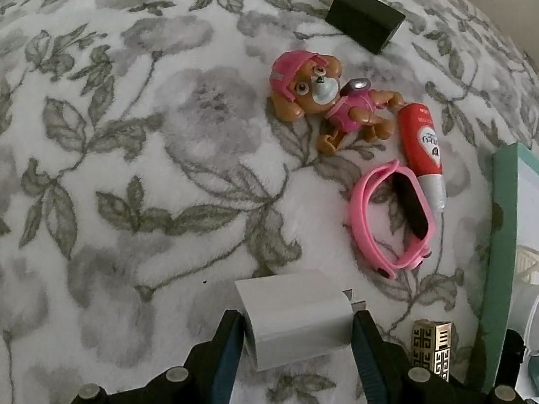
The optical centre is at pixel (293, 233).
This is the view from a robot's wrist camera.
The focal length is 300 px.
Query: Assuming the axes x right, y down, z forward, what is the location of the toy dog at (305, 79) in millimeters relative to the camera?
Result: 6, -88, 145
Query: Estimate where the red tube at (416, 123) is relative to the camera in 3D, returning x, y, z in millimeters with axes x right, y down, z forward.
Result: 80, -78, 175
